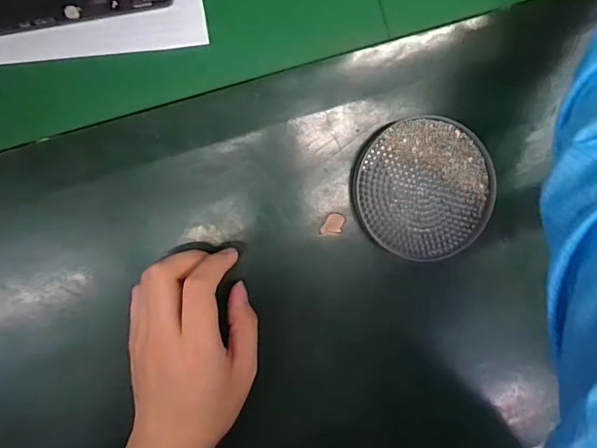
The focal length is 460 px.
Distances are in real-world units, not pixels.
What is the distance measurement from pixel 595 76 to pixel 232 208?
265 mm

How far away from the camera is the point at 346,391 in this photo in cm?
47.2

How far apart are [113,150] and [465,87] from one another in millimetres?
291

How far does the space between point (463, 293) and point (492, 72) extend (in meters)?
0.21

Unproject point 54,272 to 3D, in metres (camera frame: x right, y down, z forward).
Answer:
(-0.195, 0.039, 0.385)

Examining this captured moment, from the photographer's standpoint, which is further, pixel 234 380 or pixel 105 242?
pixel 105 242

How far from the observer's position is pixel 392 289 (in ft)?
1.55

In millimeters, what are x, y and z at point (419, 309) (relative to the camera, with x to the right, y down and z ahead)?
(127, 90, 472)

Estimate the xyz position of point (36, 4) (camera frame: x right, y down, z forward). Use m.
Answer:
(-0.190, -0.159, 0.350)

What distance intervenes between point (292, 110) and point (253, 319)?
0.546ft

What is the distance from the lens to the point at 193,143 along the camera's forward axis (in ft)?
1.21

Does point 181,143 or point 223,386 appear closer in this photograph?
point 223,386

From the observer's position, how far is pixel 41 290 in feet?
1.27

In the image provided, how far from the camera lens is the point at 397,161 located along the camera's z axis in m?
0.37

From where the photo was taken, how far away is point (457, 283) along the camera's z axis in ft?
1.50

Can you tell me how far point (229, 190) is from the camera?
374 millimetres

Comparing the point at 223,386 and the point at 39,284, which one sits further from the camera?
the point at 39,284

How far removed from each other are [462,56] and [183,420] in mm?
352

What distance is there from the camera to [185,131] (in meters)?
0.37

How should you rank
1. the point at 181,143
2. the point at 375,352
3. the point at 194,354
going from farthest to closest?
1. the point at 375,352
2. the point at 181,143
3. the point at 194,354

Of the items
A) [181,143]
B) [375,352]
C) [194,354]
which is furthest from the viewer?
[375,352]

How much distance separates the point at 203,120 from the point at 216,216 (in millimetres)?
76

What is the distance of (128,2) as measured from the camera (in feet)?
1.18
